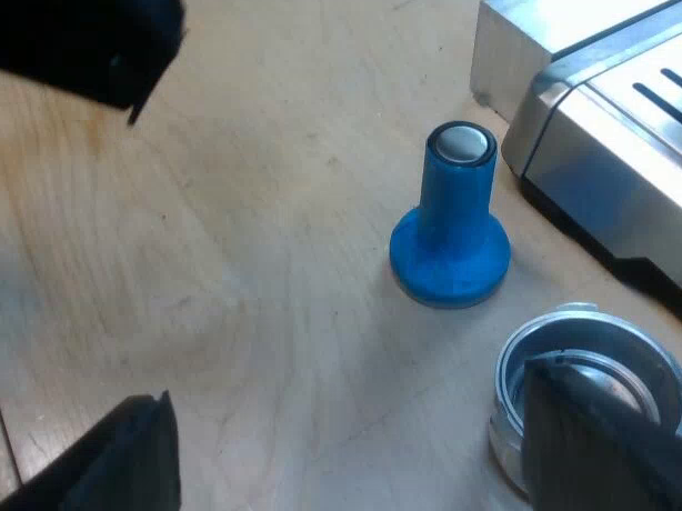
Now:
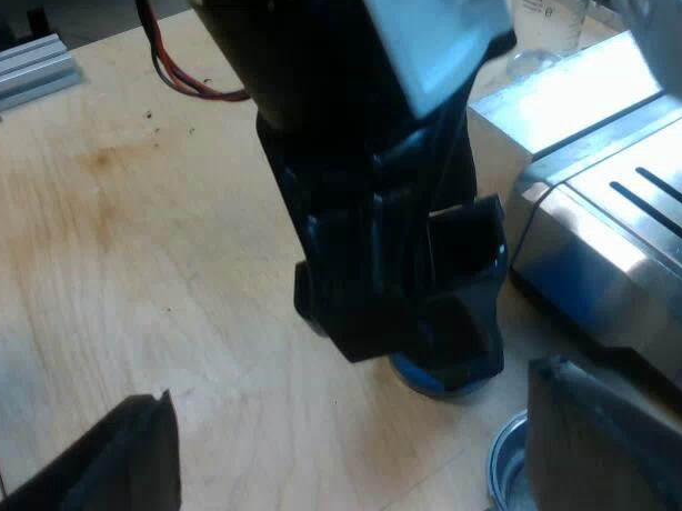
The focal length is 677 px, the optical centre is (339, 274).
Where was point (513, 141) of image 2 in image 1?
[531, 40]
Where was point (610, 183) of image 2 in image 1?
[633, 85]
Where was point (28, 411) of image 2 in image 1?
[19, 317]
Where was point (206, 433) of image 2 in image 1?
[202, 342]
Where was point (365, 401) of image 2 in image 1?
[367, 312]
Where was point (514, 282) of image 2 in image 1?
[523, 192]
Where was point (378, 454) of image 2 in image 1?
[379, 365]
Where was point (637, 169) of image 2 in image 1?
[662, 70]
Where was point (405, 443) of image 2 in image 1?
[407, 354]
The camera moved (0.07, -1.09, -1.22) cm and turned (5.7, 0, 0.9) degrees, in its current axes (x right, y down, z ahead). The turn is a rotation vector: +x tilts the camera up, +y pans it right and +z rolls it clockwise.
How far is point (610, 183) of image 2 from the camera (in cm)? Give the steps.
Match in image 1: (633, 85)
Lens distortion: small
With the camera's turn undone = (633, 85) rotated by (-5.7, 0, -0.9) degrees = (624, 151)
Shift in y = 151 - 183 = -32 px
Pixels from centre = 151 - 274 = -123 px
Depth = (focal length · move down - pixels from centre · move ahead) / shift = (677 · (-1.09) - (-123) · (-1.22)) / (-32) = (-737.93 - 150.06) / (-32) = -887.99 / (-32) = 27.7 cm
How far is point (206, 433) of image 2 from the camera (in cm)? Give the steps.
Match in image 1: (202, 342)
Lens distortion: small
With the camera's turn undone = (202, 342) rotated by (-5.7, 0, -0.9) degrees = (202, 413)
Shift in y = 413 - 433 = -20 px
Pixels from centre = 413 - 274 = 139 px
Depth = (focal length · move down - pixels from centre · move ahead) / shift = (677 · (-1.09) - 139 · (-1.22)) / (-20) = (-737.93 - (-169.58)) / (-20) = -568.35 / (-20) = 28.4 cm
